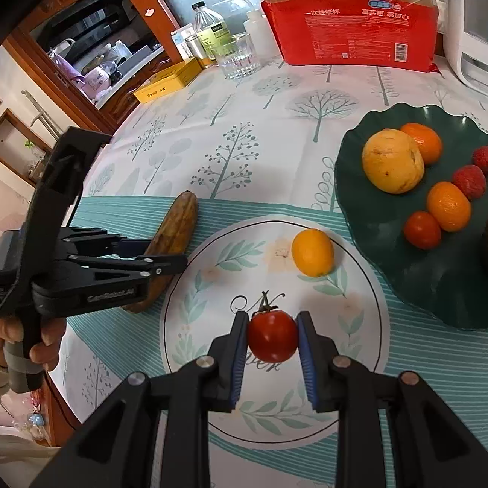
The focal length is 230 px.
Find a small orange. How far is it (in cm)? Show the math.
Position in the image: (313, 253)
Opposite edges: (311, 228), (313, 277)
Apparent size = sqrt((313 - 311)^2 + (277 - 228)^2) = 49 px
Real size ≈ 3.6 cm
Depth = focal length * real size / apparent size = 230 * 3.6 / 49 = 16.9 cm
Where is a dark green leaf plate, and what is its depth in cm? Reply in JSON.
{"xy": [376, 240], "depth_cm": 15.6}
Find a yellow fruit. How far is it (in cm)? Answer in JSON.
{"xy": [392, 161], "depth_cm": 14.2}
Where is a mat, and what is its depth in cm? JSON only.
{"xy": [227, 269], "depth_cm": 20.4}
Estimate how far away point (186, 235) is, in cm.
21.3
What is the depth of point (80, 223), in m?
0.33
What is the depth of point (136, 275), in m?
0.13
